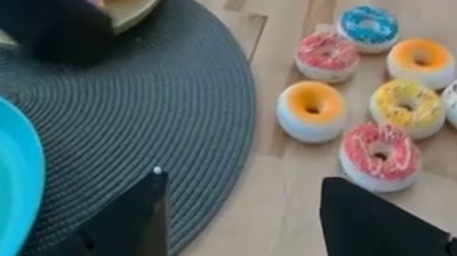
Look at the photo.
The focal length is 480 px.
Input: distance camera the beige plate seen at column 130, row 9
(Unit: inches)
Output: 17.0 inches.
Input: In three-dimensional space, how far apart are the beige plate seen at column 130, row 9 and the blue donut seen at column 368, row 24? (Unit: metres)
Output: 0.205 metres.
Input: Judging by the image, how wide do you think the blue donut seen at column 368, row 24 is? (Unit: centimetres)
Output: 4.5 centimetres.
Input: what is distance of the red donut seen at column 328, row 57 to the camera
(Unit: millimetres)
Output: 371 millimetres.
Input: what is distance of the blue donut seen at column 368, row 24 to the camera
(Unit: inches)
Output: 15.5 inches.
